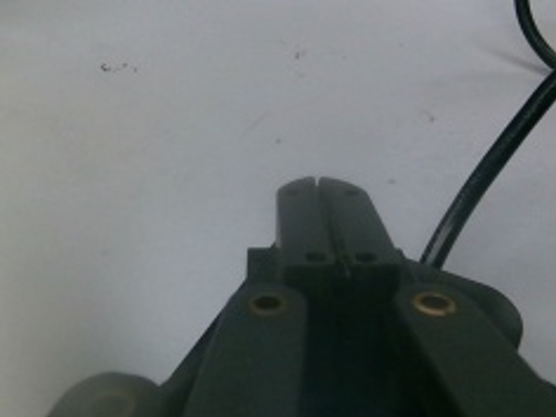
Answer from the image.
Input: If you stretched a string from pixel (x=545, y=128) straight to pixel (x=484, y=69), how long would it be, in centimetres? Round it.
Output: They're about 6 centimetres apart.
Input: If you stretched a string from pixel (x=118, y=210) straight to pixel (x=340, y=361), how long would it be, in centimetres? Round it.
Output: They're about 17 centimetres apart.
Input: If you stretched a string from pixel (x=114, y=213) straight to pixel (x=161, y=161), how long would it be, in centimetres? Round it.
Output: They're about 4 centimetres apart.
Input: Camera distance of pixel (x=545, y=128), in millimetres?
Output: Maybe 235 millimetres.
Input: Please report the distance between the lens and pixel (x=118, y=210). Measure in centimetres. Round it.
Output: Maybe 23 centimetres.
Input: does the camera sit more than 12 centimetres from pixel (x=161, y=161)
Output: yes
